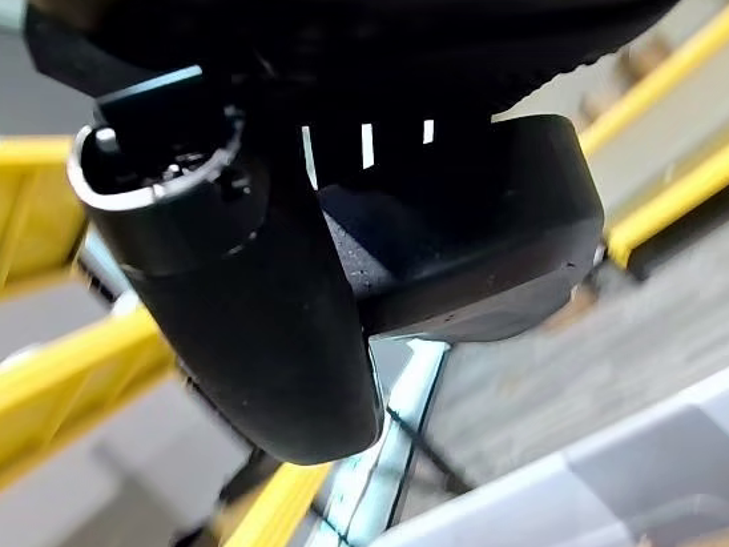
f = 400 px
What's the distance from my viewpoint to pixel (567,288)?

10.6 cm

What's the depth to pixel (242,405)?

8.0 cm

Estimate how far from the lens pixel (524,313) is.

11.1 cm

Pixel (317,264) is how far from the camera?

7.1 cm

